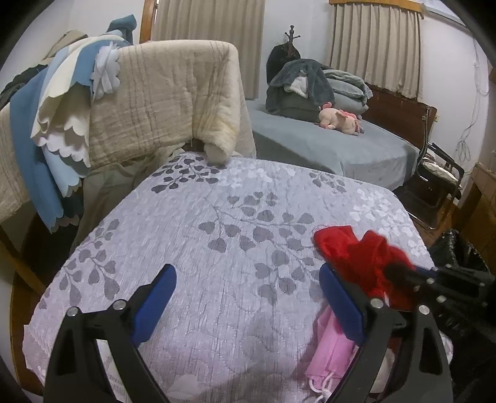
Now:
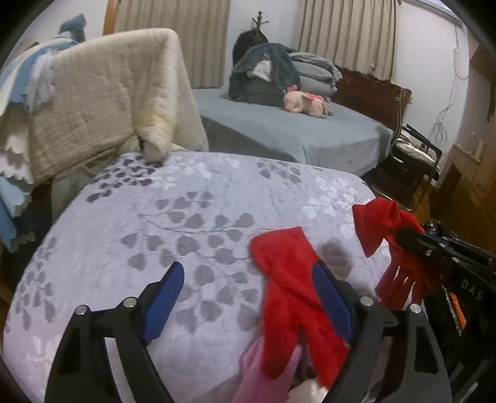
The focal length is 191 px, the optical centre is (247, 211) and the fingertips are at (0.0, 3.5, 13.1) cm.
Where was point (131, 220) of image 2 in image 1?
[205, 210]
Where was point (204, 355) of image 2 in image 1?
[284, 322]
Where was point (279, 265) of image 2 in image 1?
[338, 253]
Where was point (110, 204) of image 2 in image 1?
[178, 196]
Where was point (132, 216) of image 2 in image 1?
[205, 207]
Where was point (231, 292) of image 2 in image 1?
[302, 271]
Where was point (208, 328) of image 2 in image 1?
[286, 299]
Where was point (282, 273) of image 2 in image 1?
[341, 259]
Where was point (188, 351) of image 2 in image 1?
[271, 318]
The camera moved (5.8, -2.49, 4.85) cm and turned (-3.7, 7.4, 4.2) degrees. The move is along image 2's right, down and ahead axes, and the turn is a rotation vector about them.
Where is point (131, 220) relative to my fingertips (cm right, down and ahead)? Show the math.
Same point in image 1: (205, 210)
Lens distortion: too large to triangulate
Estimated depth ≈ 22.3 cm
Right of the camera ≈ -15.7 cm
Down from the camera ≈ 1.2 cm
From the fingertips = (right, down, depth) - fingertips = (-15.7, 1.2, 22.3) - (0.0, 3.5, 13.1) = (-15.7, -2.3, 9.2) cm
Would the fingertips close on that exact spot? no
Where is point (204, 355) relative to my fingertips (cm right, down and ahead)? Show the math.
Same point in image 1: (284, 322)
Lens distortion: too large to triangulate
Estimated depth ≈ 12.3 cm
Right of the camera ≈ -3.6 cm
Down from the camera ≈ 12.1 cm
From the fingertips = (right, down, depth) - fingertips = (-3.6, 12.1, 12.3) - (0.0, 3.5, 13.1) = (-3.6, 8.6, -0.8) cm
Would the fingertips close on that exact spot? no
